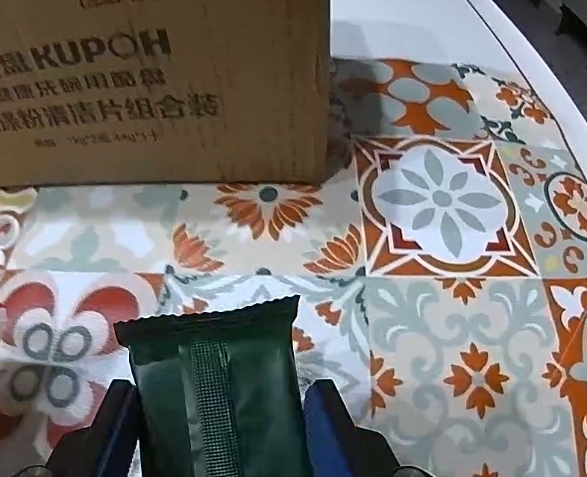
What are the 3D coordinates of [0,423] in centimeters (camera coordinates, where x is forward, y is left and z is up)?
(15.9, 12.6, -8.1)

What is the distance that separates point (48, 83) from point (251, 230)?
0.12 metres

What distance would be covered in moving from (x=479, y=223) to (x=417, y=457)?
12.4cm

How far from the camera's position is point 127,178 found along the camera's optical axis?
240 millimetres

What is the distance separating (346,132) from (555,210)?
0.13 metres

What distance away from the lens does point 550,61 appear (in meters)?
1.79

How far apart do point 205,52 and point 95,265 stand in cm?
11.6

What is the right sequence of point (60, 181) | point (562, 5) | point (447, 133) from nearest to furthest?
point (60, 181), point (447, 133), point (562, 5)

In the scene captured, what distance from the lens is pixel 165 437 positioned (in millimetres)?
103

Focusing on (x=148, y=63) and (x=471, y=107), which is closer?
(x=148, y=63)

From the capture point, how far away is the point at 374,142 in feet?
0.87

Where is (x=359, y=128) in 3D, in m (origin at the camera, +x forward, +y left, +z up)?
(0.272, -0.041, 0.067)

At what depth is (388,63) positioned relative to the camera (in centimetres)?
32.2

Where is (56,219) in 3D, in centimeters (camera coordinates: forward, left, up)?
(23.1, 13.1, 1.2)

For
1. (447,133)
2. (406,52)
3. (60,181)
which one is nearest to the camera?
(60,181)

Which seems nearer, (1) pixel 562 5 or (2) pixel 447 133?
(2) pixel 447 133

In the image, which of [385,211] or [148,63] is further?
[385,211]

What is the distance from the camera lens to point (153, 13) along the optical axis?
0.521ft

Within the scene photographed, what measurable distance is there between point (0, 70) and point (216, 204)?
130 mm

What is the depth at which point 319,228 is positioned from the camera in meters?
0.23

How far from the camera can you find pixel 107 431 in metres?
0.09

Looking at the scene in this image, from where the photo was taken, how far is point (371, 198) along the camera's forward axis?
237 millimetres

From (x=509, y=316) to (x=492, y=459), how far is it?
66 mm
